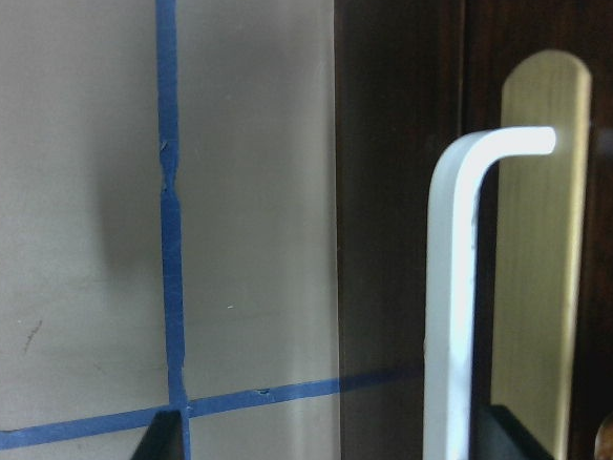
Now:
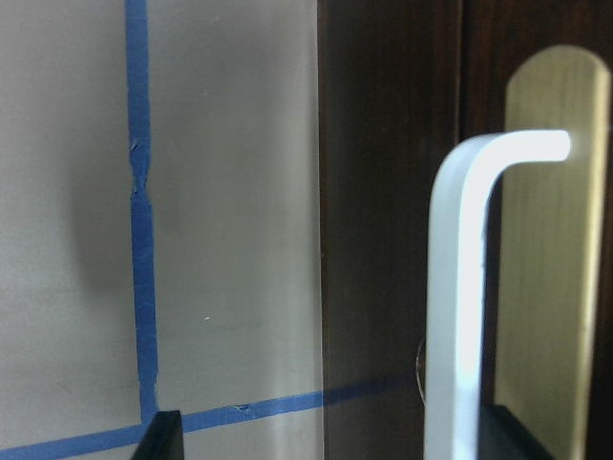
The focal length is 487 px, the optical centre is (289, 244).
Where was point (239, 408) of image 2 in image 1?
[260, 391]
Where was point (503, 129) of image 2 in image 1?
[498, 127]
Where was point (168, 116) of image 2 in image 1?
[195, 118]
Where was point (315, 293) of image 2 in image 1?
[332, 285]
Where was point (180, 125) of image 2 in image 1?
[205, 127]
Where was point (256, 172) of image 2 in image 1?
[276, 170]
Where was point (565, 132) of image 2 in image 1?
[550, 129]
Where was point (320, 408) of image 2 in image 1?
[336, 393]
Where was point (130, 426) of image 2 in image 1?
[159, 406]
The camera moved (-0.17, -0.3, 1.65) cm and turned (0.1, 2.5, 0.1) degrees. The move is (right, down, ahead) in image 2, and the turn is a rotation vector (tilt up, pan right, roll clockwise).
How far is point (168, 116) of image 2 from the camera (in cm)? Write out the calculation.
In image 1: (195, 118)
Lens distortion: small
Corrected for the turn = (195, 118) rotated by (-0.1, -2.5, -0.1) degrees = (173, 118)
Parallax in x = 173 - 168 = 5 px, too small to triangulate
Depth by eye: about 23.9 cm
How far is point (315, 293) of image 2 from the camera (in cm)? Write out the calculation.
In image 1: (332, 285)
Lens distortion: small
Corrected for the turn = (332, 285) rotated by (-0.1, -2.5, -0.1) degrees = (311, 286)
Parallax in y = 286 - 293 = -7 px, too small to triangulate
Depth by eye: about 28.1 cm
